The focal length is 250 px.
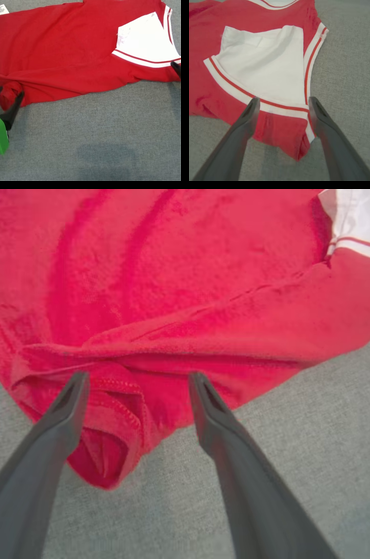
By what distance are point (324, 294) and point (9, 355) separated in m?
0.23

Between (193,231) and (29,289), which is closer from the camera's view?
(29,289)

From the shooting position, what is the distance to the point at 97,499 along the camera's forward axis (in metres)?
0.13

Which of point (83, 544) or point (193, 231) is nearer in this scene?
point (83, 544)

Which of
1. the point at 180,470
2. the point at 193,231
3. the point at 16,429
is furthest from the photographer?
the point at 193,231

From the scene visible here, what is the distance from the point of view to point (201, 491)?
0.16 meters

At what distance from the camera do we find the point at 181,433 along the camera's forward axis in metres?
0.16

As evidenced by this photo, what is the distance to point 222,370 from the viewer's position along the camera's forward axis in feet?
0.55

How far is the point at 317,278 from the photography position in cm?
21.3

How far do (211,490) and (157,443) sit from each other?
0.04 meters

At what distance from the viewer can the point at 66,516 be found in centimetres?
12.6

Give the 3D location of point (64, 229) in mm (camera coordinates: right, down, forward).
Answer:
(-82, -101, 157)

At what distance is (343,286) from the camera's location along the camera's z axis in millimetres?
214

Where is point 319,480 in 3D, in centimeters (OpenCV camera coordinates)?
(8.8, 7.0, 18.7)

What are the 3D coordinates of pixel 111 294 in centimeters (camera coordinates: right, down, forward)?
(-4.9, -5.4, 16.2)

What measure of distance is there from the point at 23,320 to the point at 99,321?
0.05 meters

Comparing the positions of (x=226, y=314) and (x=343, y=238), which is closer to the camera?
(x=226, y=314)

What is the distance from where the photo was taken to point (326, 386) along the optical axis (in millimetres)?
205

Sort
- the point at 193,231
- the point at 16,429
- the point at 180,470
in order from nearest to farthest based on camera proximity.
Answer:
the point at 16,429, the point at 180,470, the point at 193,231

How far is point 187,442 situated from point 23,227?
7.04 inches

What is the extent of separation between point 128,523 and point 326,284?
0.22 meters

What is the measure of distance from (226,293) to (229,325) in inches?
1.31

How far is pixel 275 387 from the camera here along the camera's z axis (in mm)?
185
